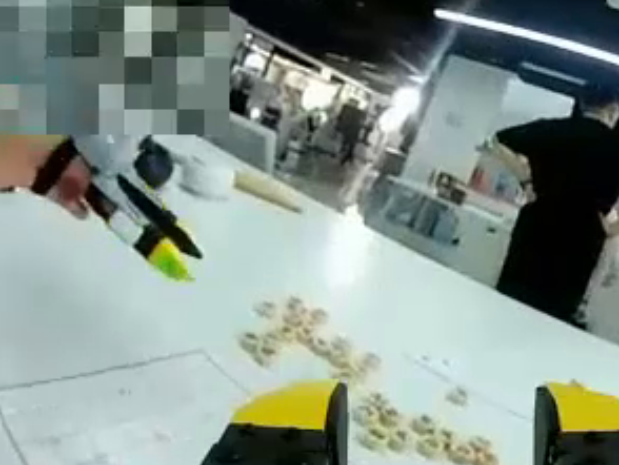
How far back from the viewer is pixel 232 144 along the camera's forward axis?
71.42 inches

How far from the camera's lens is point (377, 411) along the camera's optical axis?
466 mm

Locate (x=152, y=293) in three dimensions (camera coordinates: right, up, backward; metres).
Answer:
(-0.210, -0.082, -0.558)

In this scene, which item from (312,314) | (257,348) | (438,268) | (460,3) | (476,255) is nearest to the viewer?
(257,348)

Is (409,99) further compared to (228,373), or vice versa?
(409,99)

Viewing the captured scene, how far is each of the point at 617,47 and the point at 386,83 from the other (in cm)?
270.5

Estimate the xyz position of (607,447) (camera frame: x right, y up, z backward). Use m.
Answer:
(0.052, -0.044, -0.064)

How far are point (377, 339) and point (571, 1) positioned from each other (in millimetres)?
3273

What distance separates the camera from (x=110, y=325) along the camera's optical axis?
0.453 meters

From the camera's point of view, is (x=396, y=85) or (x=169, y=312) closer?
(x=169, y=312)

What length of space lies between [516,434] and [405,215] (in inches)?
148.69

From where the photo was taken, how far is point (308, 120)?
16.698 feet

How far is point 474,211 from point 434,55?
248.6 cm

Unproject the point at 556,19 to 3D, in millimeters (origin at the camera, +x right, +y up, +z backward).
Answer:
(2024, 1817, -3028)

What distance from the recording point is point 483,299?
101.5 cm

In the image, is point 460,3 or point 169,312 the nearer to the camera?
point 169,312

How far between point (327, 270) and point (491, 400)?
424mm

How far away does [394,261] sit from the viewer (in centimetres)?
110.3

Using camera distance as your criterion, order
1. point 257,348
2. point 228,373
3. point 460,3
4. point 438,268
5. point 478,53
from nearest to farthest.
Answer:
1. point 228,373
2. point 257,348
3. point 438,268
4. point 460,3
5. point 478,53

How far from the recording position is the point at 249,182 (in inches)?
53.74

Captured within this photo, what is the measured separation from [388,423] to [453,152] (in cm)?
478.5

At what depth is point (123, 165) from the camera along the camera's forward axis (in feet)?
1.361

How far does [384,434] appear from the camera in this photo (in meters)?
0.428
